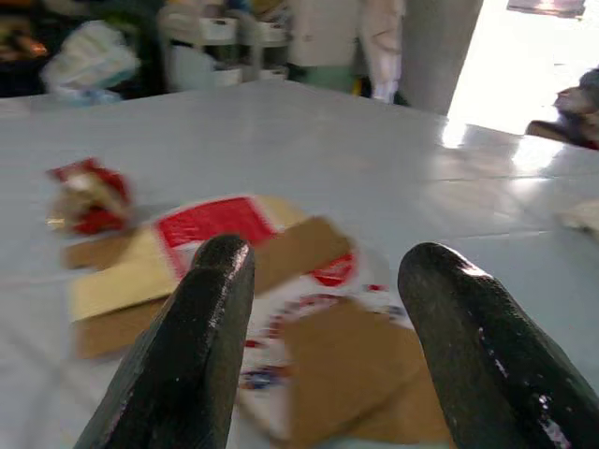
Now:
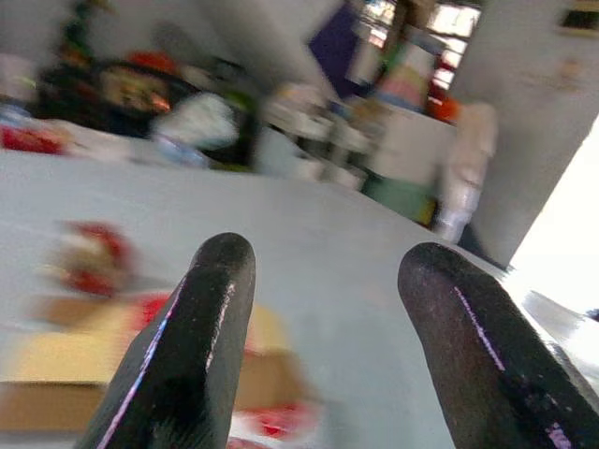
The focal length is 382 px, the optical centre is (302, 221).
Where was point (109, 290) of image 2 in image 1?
[123, 222]
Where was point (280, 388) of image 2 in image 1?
[322, 249]
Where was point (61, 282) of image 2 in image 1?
[70, 231]
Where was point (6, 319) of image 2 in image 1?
[42, 275]
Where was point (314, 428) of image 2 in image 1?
[361, 271]
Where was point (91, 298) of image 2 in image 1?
[109, 235]
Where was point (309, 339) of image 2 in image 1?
[319, 212]
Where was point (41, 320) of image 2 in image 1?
[77, 267]
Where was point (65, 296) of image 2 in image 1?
[86, 241]
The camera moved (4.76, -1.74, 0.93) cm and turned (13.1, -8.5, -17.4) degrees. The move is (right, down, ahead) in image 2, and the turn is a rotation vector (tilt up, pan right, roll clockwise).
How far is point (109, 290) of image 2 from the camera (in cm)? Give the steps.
Match in image 1: (123, 222)
Lens distortion: small
With the camera's turn undone = (123, 222) rotated by (-13.1, 8.5, 17.4) degrees = (180, 264)
Parallax in x = 180 - 109 = 71 px
Pixels from centre = 180 - 302 = -122 px
Depth = (focal length * move right - pixels from centre * move ahead) / parallax = (382 * 4.76 - (-122) * 0.93) / 71 = (1818.32 - (-113.46)) / 71 = 1931.78 / 71 = 27.2 cm
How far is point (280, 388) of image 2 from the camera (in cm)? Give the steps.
Match in image 1: (322, 249)
Lens distortion: small
With the camera's turn undone = (322, 249) rotated by (-13.1, 8.5, 17.4) degrees = (358, 354)
Parallax in x = 358 - 280 = 78 px
Pixels from centre = 358 - 302 = 56 px
Depth = (focal length * move right - pixels from centre * move ahead) / parallax = (382 * 4.76 - 56 * 0.93) / 78 = (1818.32 - 52.08) / 78 = 1766.24 / 78 = 22.6 cm
